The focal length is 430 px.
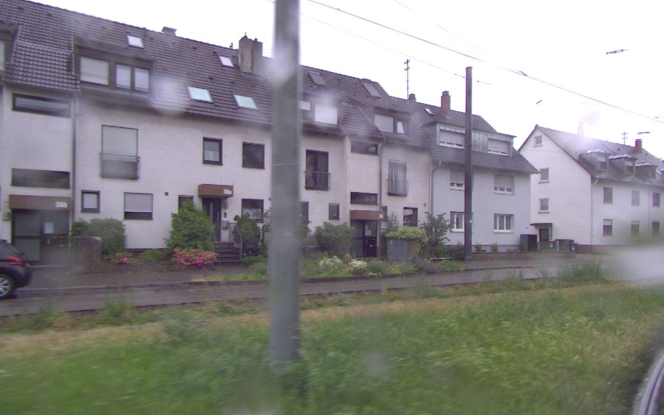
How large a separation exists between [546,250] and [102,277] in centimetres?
2779

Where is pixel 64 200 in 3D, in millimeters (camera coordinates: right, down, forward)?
(-10445, -277, 16324)

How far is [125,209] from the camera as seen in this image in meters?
18.6

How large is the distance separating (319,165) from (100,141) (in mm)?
11131

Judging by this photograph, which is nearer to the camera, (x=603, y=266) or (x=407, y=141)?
(x=603, y=266)

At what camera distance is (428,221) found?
27.6 m

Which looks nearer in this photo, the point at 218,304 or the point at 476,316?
the point at 476,316

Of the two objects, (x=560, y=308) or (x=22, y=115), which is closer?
(x=560, y=308)

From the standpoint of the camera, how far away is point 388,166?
27307 millimetres

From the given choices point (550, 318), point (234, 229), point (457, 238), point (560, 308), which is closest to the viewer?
point (550, 318)

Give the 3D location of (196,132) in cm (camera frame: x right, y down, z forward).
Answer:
(-646, -341, 2040)

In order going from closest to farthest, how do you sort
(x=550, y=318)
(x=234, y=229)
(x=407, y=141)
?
(x=550, y=318), (x=234, y=229), (x=407, y=141)

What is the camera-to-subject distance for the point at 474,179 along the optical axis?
3093 centimetres

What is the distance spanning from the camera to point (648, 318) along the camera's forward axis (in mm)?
7451

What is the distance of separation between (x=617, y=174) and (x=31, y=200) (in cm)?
4469

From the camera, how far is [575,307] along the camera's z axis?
7.19m

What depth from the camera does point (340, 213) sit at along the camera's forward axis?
24.7 metres

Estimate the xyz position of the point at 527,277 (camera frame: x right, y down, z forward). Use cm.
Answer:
(625, 219, 1408)

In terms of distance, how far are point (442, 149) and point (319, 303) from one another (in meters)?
22.3

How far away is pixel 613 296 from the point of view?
957 centimetres

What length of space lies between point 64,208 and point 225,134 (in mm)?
7824

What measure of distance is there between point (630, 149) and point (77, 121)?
54.7 metres

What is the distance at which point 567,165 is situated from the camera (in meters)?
40.2
